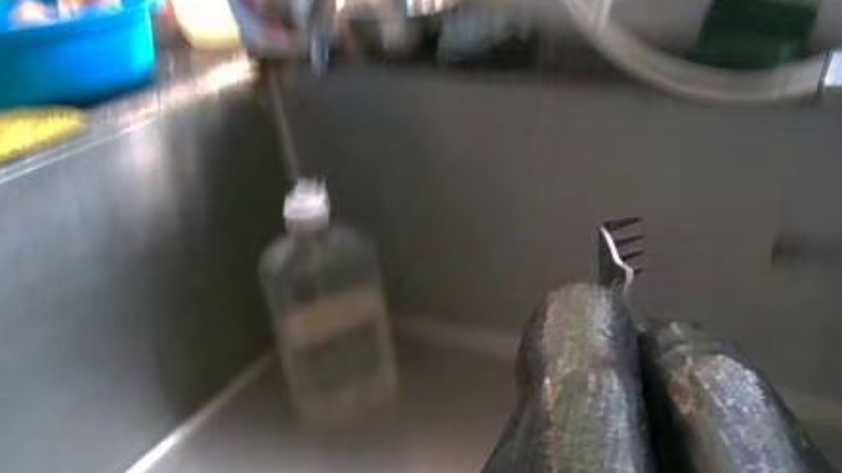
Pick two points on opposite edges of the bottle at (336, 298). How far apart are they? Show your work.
Physical span ≈ 7.5 cm
Opposite edges: (271, 314), (381, 288)
Apparent span = √((381 - 271)² + (314 - 288)²) = 113 px
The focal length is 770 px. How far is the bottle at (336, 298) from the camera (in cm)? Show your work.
Distance = focal length × physical span / apparent span = 770 × 7.5 / 113 = 51.1 cm
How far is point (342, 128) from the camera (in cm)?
56.9
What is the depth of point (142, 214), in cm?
48.9
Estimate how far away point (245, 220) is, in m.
0.563
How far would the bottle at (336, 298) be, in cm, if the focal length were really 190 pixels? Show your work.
Distance = focal length × physical span / apparent span = 190 × 7.5 / 113 = 12.6 cm
